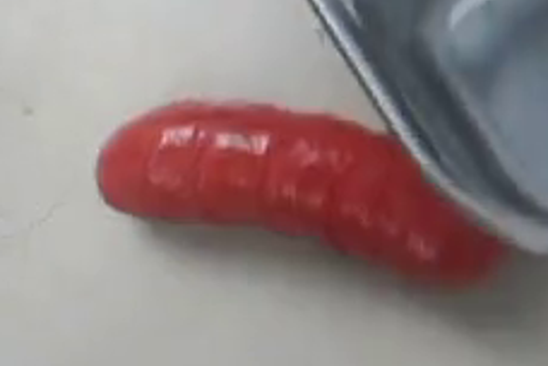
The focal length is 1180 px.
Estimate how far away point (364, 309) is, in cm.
26.8
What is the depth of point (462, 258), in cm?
24.2
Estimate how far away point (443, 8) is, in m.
0.27
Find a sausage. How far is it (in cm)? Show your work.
Position in the image: (292, 186)
Edges: (294, 235), (323, 113)
Size in the image = √((323 − 294)² + (235 − 113)²) = 125 px
Real size ≈ 2.7 cm
Depth = focal length × real size / size in the image = 1180 × 2.7 / 125 = 25.5 cm
